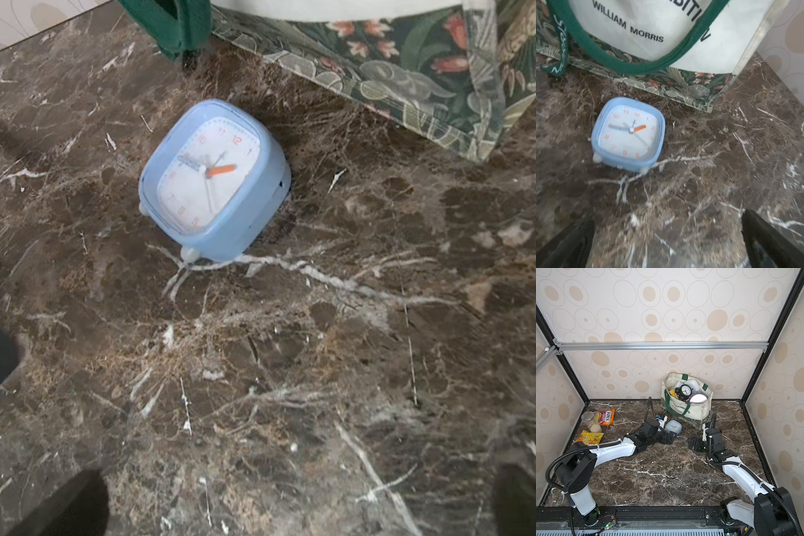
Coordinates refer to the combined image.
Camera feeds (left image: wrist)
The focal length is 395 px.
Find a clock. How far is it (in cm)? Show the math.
Location: (215, 183)
Edge pixels: (170, 237), (262, 123)
Size in the image = √((262 − 170)² + (237 − 123)²) = 146 px
Physical size ≈ 8.9 cm
Distance from the camera = focal length × physical size / size in the image = 395 × 8.9 / 146 = 24.1 cm
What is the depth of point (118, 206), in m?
0.339
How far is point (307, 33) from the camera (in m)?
0.206
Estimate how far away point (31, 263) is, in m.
0.363
